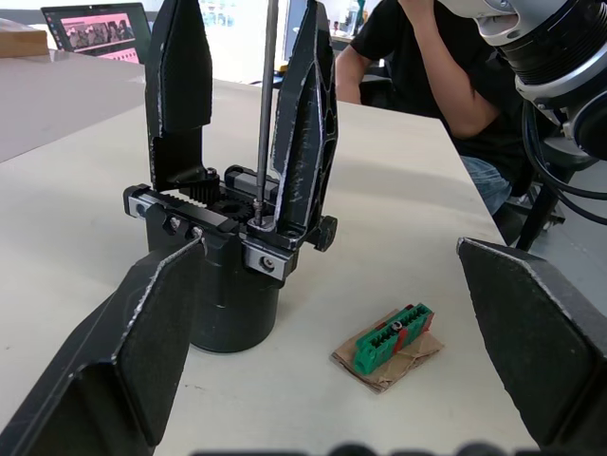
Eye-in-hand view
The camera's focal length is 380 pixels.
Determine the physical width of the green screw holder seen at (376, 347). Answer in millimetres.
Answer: Roughly 15 mm
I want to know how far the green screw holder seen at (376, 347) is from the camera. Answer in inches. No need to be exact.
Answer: Roughly 7 in
